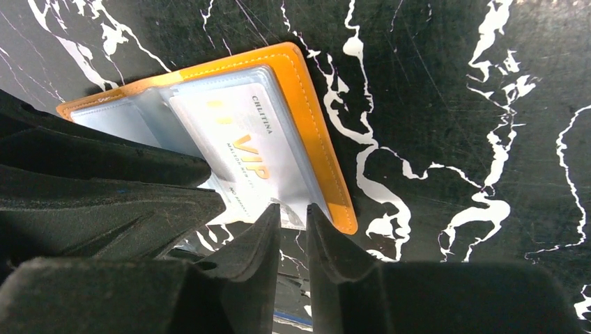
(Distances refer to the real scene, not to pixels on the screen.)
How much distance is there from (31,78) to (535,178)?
0.268 metres

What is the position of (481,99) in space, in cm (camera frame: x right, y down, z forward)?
(6.2, -2.3, 10.0)

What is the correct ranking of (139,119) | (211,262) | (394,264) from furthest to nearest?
(139,119) → (211,262) → (394,264)

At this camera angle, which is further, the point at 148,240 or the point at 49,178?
the point at 148,240

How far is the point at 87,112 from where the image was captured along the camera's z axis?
0.159m

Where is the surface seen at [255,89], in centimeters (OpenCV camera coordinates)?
(-1.5, -3.1, 11.4)

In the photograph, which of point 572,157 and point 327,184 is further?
point 327,184

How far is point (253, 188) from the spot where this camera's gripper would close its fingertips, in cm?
2.5

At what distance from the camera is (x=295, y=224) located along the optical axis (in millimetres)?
168

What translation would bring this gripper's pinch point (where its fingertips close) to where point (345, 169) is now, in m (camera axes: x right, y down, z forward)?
(0.025, -0.019, -0.007)

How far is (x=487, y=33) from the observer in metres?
0.087

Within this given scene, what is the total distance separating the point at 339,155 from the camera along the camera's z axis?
0.453ft

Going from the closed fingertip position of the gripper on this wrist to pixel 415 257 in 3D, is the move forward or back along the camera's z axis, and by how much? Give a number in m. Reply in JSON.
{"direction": "forward", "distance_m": 0.019}

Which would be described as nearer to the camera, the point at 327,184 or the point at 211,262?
the point at 211,262

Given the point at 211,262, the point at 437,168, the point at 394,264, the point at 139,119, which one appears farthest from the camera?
the point at 139,119

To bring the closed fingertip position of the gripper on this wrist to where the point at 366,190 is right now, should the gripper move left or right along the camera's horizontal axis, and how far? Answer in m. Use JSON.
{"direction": "right", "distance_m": 0.036}

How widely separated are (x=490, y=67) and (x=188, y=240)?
0.825ft

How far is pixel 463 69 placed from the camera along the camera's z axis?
0.313 ft

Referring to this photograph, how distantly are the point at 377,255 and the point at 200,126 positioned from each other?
4.90 inches

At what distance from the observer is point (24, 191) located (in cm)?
9.3

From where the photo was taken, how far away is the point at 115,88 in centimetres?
14.9

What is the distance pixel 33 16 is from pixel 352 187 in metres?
0.177

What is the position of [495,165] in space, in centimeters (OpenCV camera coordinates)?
(7.6, -0.2, 11.4)

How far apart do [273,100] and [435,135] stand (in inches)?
2.49

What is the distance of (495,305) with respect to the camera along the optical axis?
0.031 metres

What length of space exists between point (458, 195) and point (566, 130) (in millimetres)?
44

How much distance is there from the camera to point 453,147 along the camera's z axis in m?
0.115
